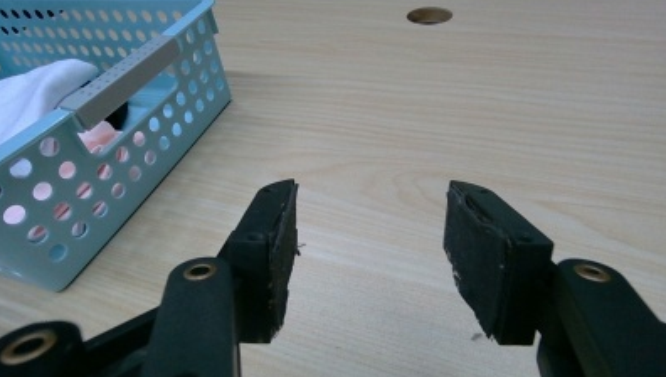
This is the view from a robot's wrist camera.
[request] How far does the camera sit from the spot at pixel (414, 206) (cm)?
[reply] Approximately 21.5 cm.
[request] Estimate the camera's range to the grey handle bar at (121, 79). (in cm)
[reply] Approximately 19.2 cm.
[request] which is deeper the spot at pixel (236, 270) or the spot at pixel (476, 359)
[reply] The spot at pixel (476, 359).
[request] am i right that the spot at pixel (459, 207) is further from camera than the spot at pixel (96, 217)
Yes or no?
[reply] No.
